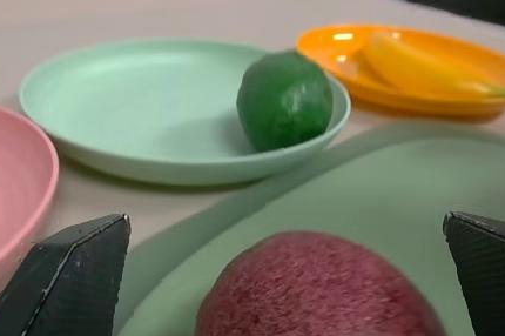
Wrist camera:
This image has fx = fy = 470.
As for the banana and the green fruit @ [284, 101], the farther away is the banana.
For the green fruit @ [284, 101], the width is 5.1 cm.
